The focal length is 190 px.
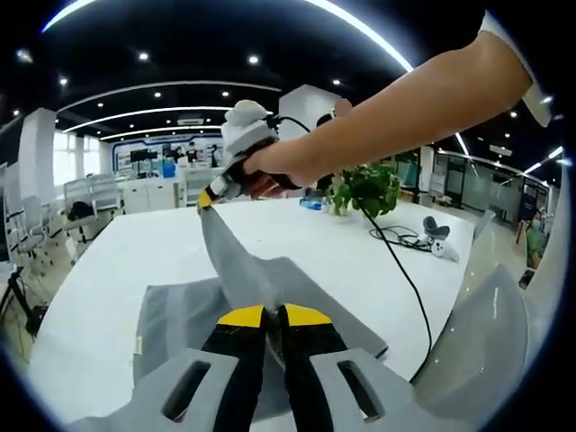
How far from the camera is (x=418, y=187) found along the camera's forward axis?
1634 mm

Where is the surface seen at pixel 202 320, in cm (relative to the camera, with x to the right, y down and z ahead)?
(-14.2, 18.1, 28.0)

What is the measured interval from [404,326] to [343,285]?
183 mm

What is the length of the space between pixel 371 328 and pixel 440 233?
2.243 ft

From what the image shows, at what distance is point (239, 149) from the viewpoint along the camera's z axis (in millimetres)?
290

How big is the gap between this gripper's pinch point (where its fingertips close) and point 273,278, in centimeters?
32.4

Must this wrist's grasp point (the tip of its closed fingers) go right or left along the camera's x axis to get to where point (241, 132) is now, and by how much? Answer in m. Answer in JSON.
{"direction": "left", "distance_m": 0.064}

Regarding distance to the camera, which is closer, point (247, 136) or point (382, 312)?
point (247, 136)

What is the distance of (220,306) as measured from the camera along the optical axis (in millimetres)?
322

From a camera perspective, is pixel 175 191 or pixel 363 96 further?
pixel 363 96

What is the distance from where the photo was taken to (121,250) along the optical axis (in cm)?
44.4

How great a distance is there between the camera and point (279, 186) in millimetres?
364

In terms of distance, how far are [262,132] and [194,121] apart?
637.5 cm

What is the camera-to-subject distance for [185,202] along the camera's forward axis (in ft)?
8.408

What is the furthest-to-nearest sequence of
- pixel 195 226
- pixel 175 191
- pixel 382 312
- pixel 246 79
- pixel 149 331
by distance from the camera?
pixel 246 79
pixel 175 191
pixel 195 226
pixel 382 312
pixel 149 331

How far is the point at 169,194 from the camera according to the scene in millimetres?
2424

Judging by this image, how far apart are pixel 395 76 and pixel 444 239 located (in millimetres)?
3579

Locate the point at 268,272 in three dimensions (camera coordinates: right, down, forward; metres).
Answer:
(-0.037, 0.133, 0.458)

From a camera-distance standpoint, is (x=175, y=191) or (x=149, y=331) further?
(x=175, y=191)

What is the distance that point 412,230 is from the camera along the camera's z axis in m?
0.814

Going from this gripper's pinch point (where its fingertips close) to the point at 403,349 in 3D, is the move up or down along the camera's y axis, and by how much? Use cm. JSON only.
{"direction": "down", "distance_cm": 17.8}

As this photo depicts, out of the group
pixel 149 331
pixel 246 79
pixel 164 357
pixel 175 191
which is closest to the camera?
pixel 164 357

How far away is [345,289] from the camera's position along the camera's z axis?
0.409 metres

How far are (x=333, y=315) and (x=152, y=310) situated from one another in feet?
1.148

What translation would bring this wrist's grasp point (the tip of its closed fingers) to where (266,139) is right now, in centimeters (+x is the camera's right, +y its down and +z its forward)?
(-2.4, -17.5, 16.1)

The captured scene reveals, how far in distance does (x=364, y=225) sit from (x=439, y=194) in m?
6.293

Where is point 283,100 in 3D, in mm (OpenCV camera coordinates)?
(9, -2637, 3693)
